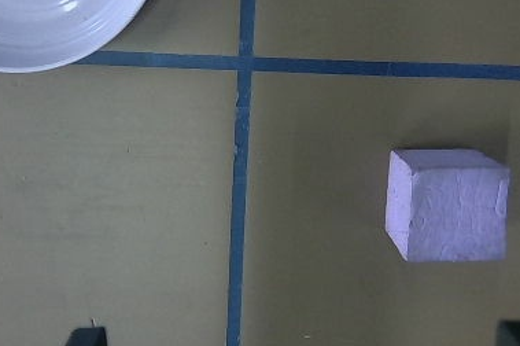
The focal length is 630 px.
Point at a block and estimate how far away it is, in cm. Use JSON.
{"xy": [446, 194], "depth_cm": 38.7}
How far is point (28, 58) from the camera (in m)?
0.414
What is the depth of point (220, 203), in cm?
44.8
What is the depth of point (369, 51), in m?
0.432
